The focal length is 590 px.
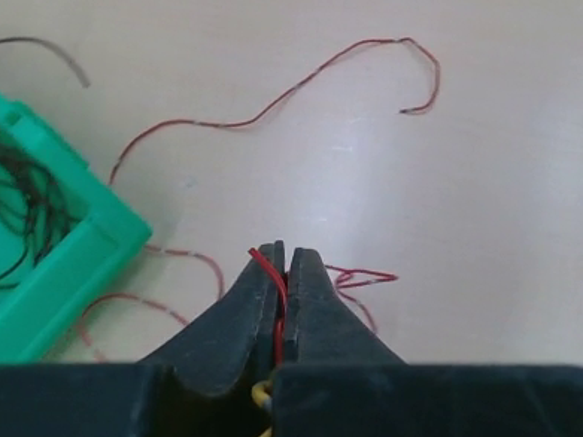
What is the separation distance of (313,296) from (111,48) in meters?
0.28

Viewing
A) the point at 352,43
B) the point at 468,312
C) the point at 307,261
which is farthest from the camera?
the point at 352,43

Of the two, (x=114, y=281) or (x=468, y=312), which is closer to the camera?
(x=468, y=312)

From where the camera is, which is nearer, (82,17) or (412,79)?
(412,79)

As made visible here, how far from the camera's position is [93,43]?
0.34 metres

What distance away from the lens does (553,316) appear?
26.9 cm

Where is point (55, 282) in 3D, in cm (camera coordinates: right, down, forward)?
(-10.3, 2.8, 25.9)

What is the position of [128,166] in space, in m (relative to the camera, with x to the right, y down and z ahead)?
(-0.086, -0.028, 0.312)

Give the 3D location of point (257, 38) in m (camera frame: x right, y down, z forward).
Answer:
(-0.019, -0.102, 0.327)

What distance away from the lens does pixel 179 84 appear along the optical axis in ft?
1.06

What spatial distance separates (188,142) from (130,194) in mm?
41

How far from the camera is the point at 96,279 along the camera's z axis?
0.874 feet

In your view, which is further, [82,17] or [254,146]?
[82,17]

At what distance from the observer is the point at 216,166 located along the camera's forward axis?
1.007 ft

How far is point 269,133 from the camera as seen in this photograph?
0.31 m

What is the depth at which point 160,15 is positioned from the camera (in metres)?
0.34

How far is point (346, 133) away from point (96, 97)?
141 mm

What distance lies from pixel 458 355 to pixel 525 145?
4.43 inches

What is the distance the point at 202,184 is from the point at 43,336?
4.06 inches

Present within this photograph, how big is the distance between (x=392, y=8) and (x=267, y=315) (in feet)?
0.89

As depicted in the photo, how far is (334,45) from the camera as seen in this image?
1.054 feet

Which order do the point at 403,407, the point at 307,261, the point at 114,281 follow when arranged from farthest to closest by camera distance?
the point at 114,281 → the point at 307,261 → the point at 403,407

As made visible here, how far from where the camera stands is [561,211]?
0.28 metres
